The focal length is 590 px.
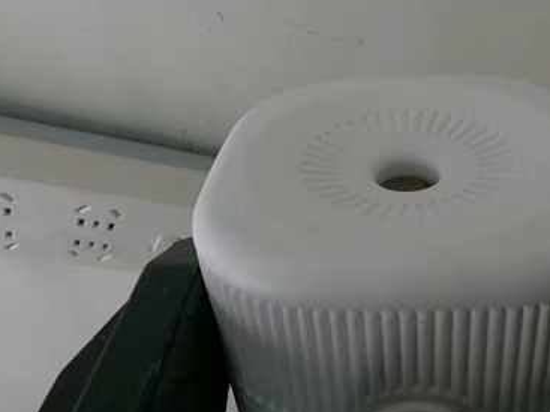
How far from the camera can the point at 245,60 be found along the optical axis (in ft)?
0.83

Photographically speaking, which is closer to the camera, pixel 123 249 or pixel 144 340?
pixel 144 340

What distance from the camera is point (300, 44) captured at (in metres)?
0.24

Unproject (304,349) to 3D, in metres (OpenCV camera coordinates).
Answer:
(0.003, 0.016, 0.066)

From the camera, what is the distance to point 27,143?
250 millimetres

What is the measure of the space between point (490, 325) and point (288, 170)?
1.33 inches

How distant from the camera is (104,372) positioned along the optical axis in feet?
0.22

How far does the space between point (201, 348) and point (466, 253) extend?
0.04 meters

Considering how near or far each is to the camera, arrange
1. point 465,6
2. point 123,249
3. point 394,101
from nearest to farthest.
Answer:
point 394,101
point 465,6
point 123,249

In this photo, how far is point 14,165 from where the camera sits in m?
0.25

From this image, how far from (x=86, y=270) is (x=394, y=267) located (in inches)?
12.01

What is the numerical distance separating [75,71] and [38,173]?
4.7 cm

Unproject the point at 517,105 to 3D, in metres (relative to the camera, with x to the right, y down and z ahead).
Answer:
(0.038, -0.015, 0.086)

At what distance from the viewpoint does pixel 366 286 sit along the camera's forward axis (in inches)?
2.39

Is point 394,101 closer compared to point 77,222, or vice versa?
point 394,101

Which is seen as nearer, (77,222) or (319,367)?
(319,367)

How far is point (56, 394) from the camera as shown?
0.215ft

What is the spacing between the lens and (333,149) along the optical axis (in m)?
0.08

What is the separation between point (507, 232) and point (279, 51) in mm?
201

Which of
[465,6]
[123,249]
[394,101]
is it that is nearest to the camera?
[394,101]

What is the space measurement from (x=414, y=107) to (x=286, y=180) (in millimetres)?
27

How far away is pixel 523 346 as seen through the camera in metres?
0.06

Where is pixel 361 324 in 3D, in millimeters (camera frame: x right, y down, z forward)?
(9, 13, 62)
